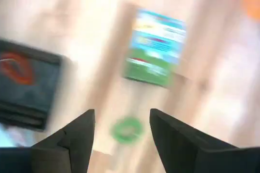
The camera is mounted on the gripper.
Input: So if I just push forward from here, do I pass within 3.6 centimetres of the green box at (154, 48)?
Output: No
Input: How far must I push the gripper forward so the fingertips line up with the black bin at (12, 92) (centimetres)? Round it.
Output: 14
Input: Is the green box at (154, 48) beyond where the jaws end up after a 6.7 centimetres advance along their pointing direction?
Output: Yes
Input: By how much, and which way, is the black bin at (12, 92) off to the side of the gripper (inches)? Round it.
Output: left by 7
